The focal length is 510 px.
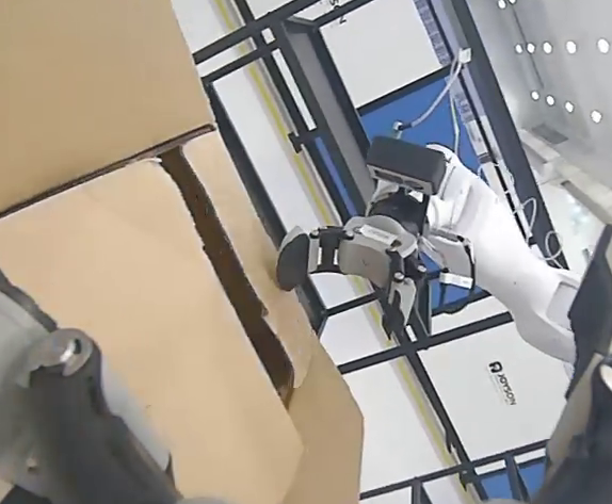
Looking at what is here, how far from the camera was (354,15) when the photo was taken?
2971mm

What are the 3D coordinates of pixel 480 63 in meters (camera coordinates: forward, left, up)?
(0.945, -0.340, 0.368)

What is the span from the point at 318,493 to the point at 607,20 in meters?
6.437

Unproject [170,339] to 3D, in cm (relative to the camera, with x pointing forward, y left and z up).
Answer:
(30.4, 7.7, -5.0)

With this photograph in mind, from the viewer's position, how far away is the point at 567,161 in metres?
5.993

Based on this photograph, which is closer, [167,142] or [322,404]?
[167,142]

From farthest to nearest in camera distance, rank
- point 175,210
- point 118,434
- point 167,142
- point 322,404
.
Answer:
point 322,404, point 167,142, point 175,210, point 118,434

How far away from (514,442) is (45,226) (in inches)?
162.36

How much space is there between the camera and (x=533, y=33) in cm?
554.9

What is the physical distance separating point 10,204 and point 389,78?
3.091 meters

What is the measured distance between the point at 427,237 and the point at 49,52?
1.200 feet

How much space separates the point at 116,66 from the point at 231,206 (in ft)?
0.496

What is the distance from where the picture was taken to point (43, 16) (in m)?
0.288

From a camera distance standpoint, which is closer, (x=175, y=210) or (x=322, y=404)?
(x=175, y=210)

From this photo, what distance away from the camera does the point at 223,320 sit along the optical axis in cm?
35.6

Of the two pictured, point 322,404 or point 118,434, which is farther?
point 322,404

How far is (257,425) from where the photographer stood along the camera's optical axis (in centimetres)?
36.1

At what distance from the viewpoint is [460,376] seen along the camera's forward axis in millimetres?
3654

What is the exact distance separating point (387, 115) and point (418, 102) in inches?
8.22

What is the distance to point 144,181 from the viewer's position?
1.030 ft

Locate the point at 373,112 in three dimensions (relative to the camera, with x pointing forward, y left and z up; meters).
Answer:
(3.154, -0.425, 0.881)

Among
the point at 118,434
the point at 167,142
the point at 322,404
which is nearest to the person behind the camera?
the point at 118,434

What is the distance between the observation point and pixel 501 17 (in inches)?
218.13
